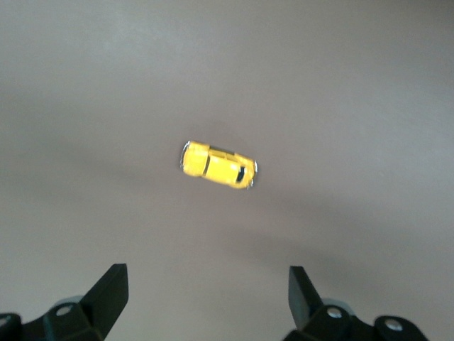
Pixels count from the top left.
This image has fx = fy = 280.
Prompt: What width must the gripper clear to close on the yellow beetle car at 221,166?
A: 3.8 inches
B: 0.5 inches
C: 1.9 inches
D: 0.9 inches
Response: C: 1.9 inches

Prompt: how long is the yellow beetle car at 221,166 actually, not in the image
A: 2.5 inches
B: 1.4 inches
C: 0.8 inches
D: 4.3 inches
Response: D: 4.3 inches

